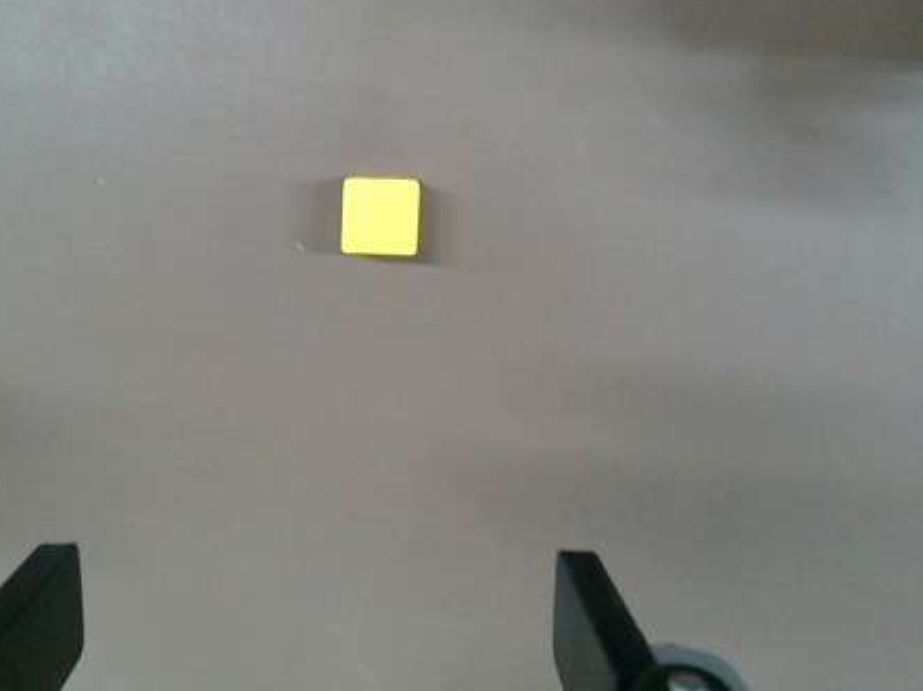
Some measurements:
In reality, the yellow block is 5 centimetres wide.
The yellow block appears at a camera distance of 53 centimetres.
